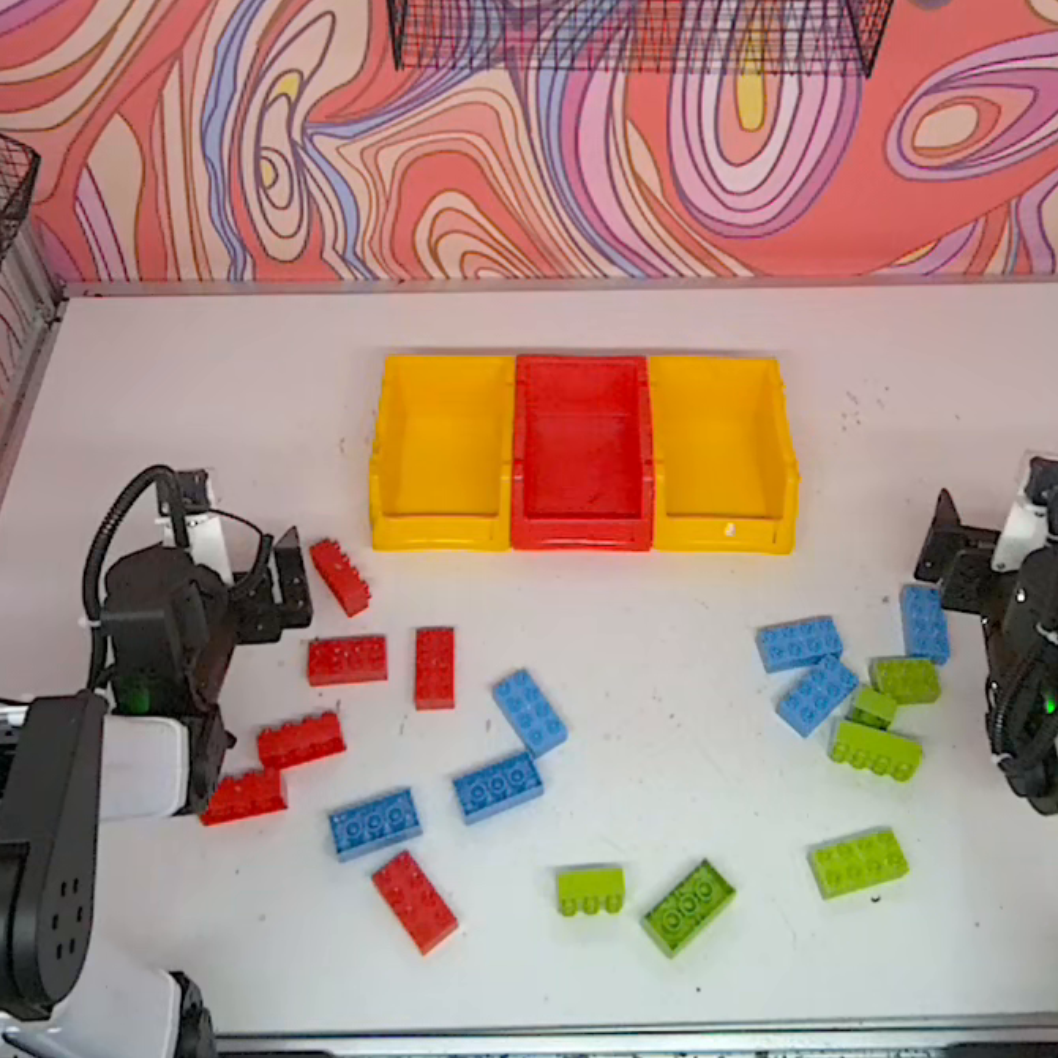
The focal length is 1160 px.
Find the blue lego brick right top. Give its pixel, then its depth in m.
(787, 643), 0.951 m
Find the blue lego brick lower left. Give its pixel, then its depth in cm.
(387, 818), 85.7 cm
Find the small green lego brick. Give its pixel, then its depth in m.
(899, 678), 0.935 m
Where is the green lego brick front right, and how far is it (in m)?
(845, 864), 0.842 m
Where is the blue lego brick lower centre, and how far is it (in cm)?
(502, 785), 87.2 cm
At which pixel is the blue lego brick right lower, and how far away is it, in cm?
(809, 697), 92.3 cm
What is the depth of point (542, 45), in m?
1.08
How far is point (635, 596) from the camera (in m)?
0.99
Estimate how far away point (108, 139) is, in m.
1.14
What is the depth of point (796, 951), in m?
0.82
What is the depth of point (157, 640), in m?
0.72
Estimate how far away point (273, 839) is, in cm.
86.2
